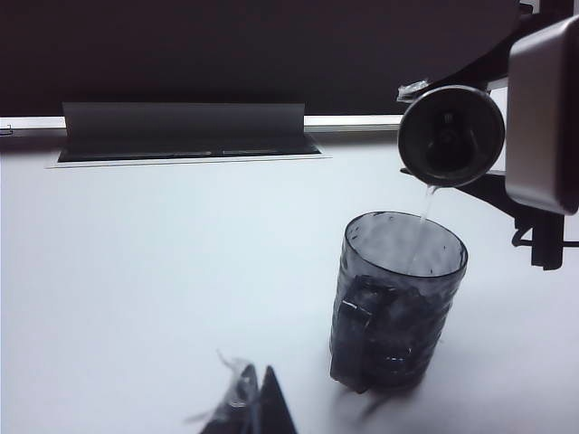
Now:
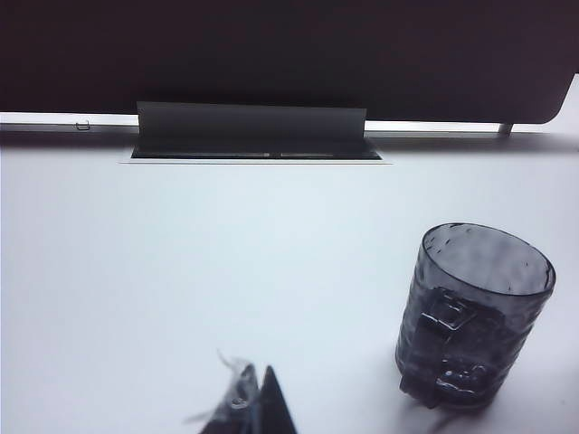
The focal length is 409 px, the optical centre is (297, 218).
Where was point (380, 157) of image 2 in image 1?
[319, 151]
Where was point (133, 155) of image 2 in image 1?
[61, 159]
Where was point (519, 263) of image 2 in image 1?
[438, 247]
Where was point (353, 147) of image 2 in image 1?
[293, 142]
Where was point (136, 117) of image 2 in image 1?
[62, 118]
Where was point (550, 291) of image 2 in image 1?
[463, 270]
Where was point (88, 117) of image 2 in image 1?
[10, 120]
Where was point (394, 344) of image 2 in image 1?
[329, 335]
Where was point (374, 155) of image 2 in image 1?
[314, 150]
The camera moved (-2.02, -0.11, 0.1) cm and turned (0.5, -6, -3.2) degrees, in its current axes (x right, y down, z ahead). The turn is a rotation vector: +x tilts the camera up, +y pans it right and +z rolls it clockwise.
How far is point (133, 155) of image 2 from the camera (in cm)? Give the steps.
In image 1: (61, 159)
Lens distortion: small
With the camera's turn undone = (61, 159) rotated by (-0.5, 6, 3.2) degrees = (119, 154)
Disparity in x = 119 - 133 = -14 px
Pixels from centre = 119 - 297 = -178 px
Depth = (focal length * move right - pixels from centre * move ahead) / disparity = (409 * (-2.02) - (-178) * 0.1) / (-14) = (-826.18 - (-17.8)) / (-14) = -808.38 / (-14) = 57.7 cm
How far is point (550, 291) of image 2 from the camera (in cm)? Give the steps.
In image 1: (463, 270)
Lens distortion: small
With the camera's turn undone = (463, 270) rotated by (-0.5, 6, 3.2) degrees = (512, 287)
Disparity in x = 512 - 550 = -38 px
Pixels from centre = 512 - 297 = 215 px
Depth = (focal length * move right - pixels from centre * move ahead) / disparity = (409 * (-2.02) - 215 * 0.1) / (-38) = (-826.18 - 21.5) / (-38) = -847.68 / (-38) = 22.3 cm
